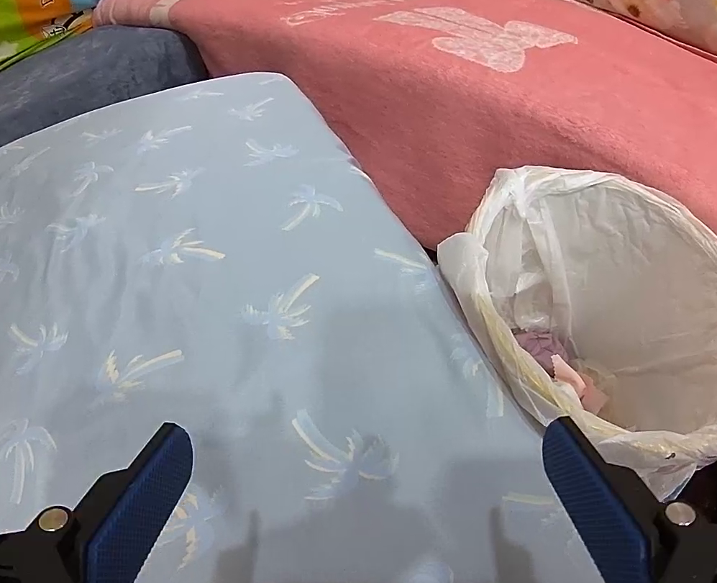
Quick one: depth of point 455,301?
9.9 inches
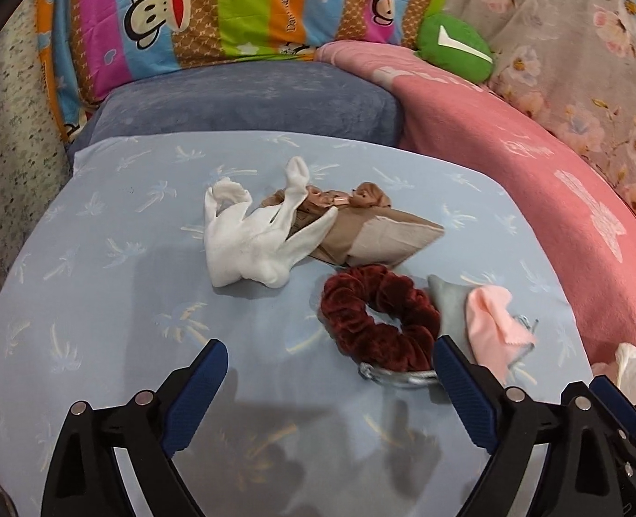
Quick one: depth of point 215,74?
21.9 inches
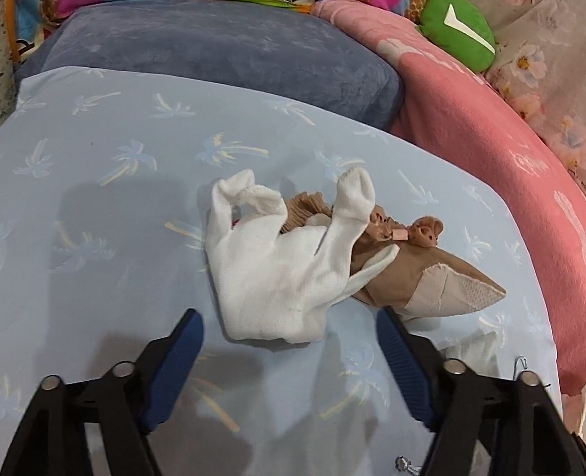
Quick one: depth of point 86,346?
4.3 inches
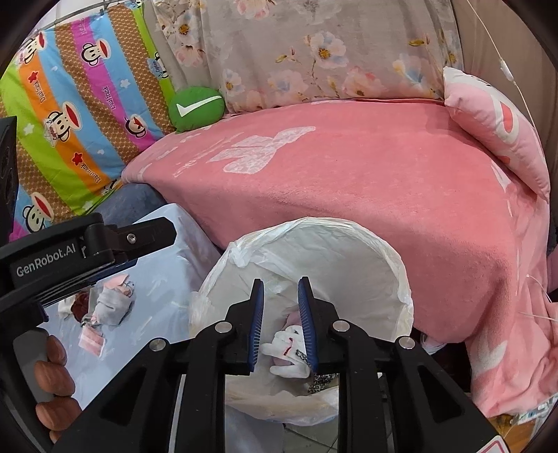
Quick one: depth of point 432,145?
12.9 inches
